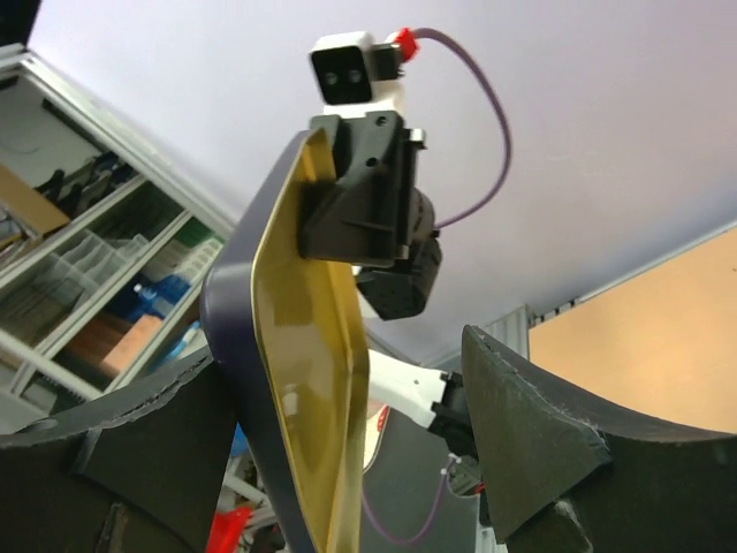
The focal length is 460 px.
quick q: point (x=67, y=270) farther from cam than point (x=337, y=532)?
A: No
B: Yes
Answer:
B: Yes
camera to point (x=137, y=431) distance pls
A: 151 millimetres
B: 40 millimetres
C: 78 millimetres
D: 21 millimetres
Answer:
C: 78 millimetres
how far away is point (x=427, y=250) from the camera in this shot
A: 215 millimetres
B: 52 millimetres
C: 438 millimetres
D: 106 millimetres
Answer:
C: 438 millimetres
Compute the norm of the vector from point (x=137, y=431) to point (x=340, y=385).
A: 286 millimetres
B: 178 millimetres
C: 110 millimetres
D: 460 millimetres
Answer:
B: 178 millimetres
